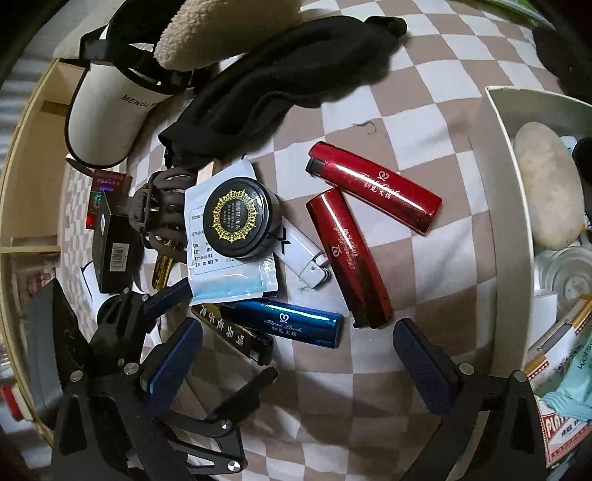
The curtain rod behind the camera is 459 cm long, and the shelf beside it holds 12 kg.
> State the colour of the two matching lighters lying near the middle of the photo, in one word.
Red
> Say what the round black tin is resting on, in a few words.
A white and light blue packet
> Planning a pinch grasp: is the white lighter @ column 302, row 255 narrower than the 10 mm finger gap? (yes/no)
No.
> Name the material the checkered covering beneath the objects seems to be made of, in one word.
Fabric
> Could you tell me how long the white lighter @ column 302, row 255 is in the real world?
37 mm.
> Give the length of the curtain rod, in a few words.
459 cm
